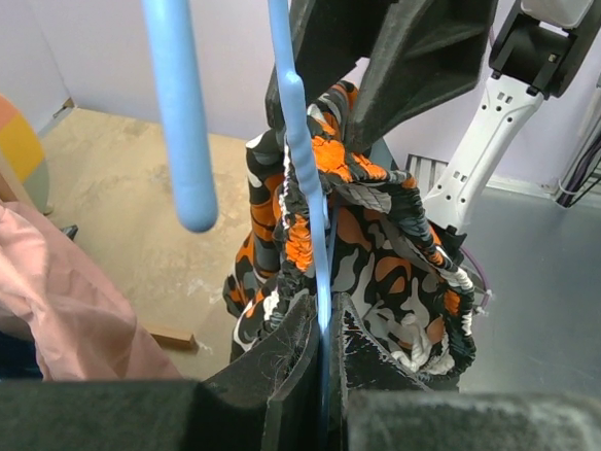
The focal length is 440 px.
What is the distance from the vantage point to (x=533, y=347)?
600mm

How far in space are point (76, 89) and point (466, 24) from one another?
99.0 centimetres

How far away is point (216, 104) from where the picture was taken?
91.2cm

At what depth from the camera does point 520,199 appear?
2.627 ft

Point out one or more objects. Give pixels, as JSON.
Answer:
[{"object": "shorts", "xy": [372, 254]}, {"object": "hanger", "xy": [305, 173]}]

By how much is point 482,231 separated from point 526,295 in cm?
13.8

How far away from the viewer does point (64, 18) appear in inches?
34.19

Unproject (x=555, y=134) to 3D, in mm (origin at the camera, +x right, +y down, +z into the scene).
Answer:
(463, -166, 755)

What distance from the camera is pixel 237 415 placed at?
0.04m

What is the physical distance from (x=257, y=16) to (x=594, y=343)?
2.451 feet

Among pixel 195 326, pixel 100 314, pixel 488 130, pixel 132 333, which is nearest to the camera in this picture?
pixel 100 314

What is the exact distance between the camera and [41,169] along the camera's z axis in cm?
72.0

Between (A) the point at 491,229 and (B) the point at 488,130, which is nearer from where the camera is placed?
(B) the point at 488,130

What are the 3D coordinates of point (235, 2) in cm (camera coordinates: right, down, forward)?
(-10.8, -37.4, 75.9)

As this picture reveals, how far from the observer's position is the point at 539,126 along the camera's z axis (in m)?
0.76

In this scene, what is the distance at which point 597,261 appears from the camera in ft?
2.30

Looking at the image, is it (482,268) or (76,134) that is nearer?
(482,268)

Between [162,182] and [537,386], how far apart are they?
691 mm
